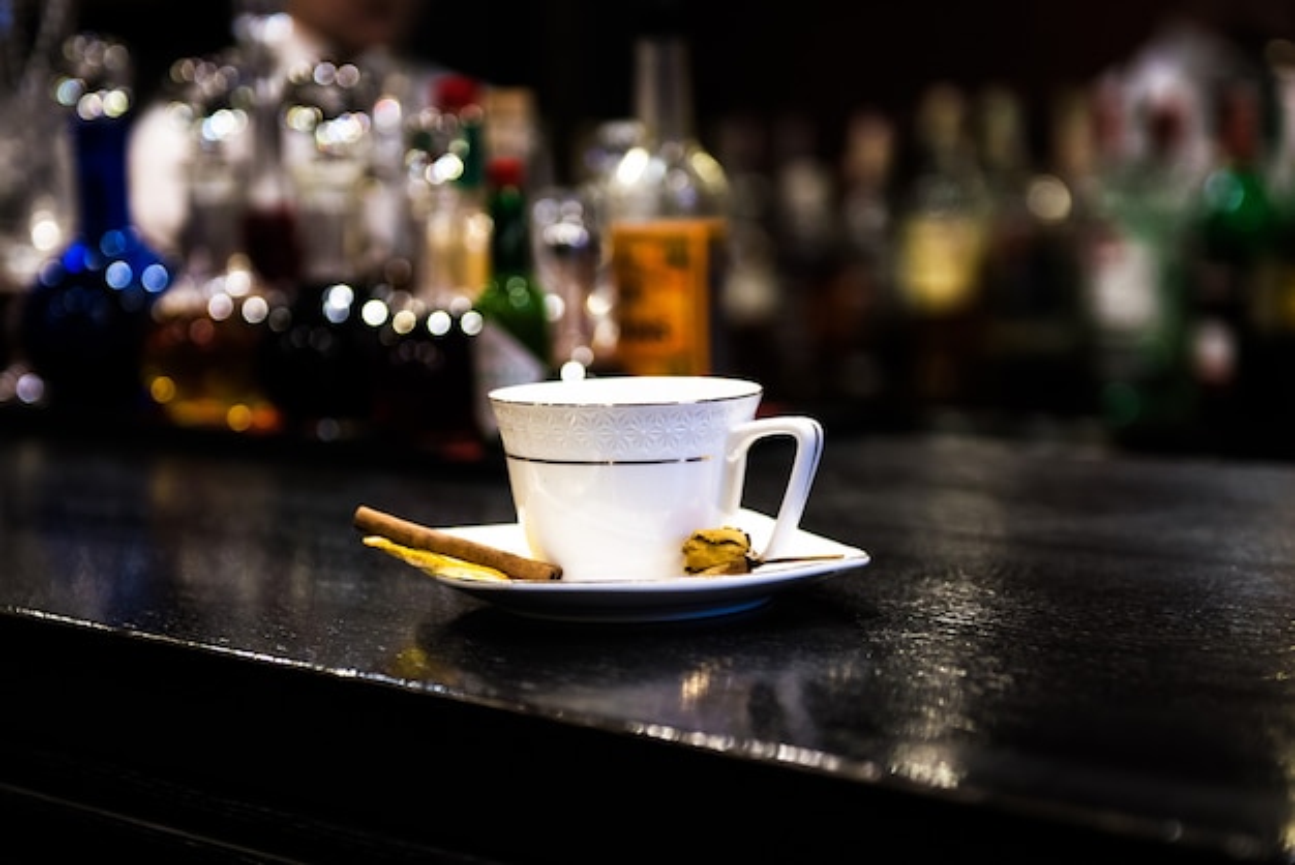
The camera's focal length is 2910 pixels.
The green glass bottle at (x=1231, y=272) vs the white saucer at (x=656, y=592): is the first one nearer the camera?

no

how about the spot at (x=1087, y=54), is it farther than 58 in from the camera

yes

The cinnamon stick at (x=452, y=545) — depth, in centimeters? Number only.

101.0

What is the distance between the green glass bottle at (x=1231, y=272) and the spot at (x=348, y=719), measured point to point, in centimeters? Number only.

130.6

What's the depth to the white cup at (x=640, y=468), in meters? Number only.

0.988

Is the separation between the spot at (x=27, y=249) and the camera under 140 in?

yes

